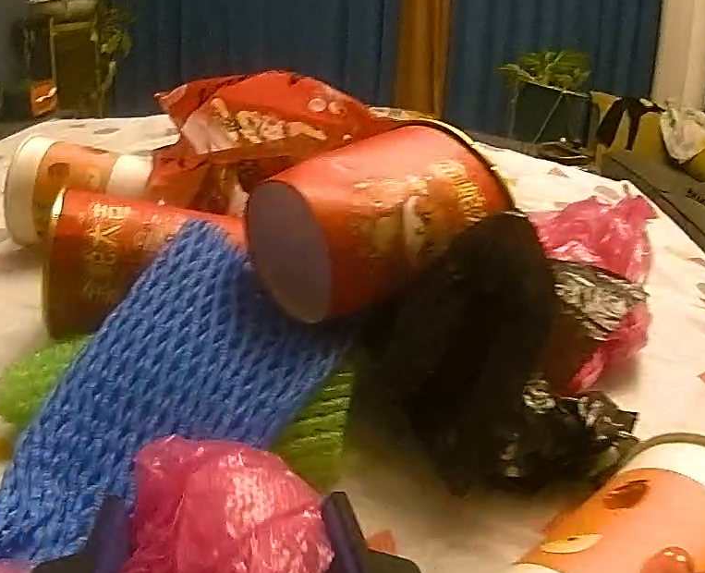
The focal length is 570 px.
The distance between the lens and the spot at pixel x=168, y=267 is one hundred eighty-six millimetres.
The spot at pixel x=445, y=154 and the spot at pixel x=224, y=337 differ in depth, and the closer of them is the spot at pixel x=224, y=337.
From the viewpoint of this photo, the spot at pixel x=124, y=182 is two hundred ninety millimetres away.
From where the picture was taken, the spot at pixel x=218, y=406 is about one hundred fifty-six millimetres away.
As far as I can tell, the spot at pixel x=48, y=251 is one hundred eighty-five millimetres from the camera.
From where the picture was taken, the spot at pixel x=486, y=173 is about two hundred five millimetres away.
Between the spot at pixel x=48, y=251 and the spot at pixel x=224, y=337, the distance is seventy-five millimetres.
